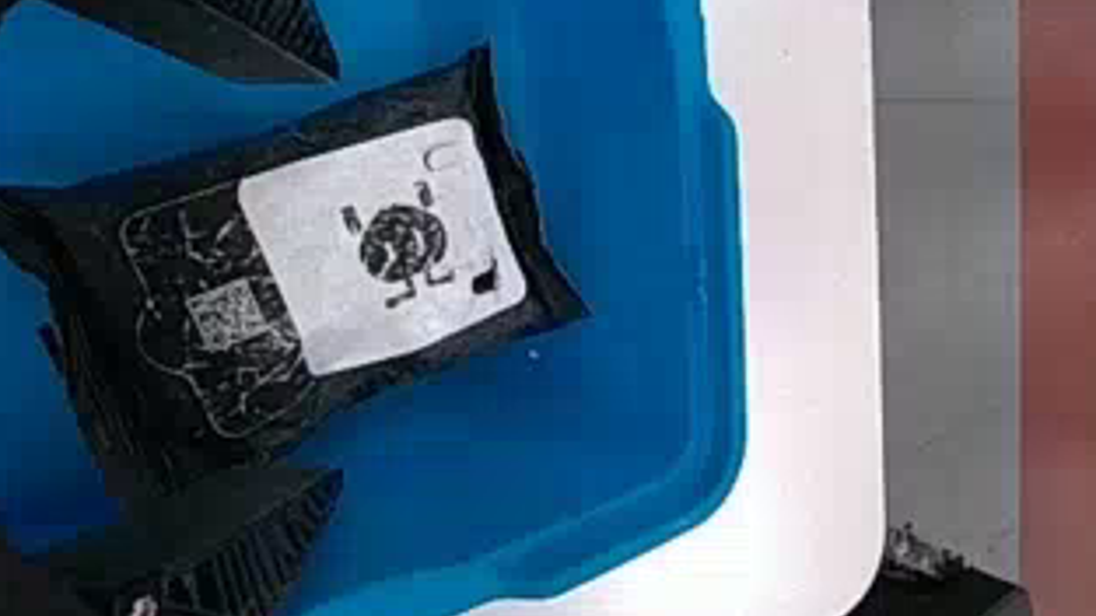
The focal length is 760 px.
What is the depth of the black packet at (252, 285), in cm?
19.1
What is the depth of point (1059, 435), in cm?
242.6
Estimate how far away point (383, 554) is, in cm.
18.9
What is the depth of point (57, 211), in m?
0.16
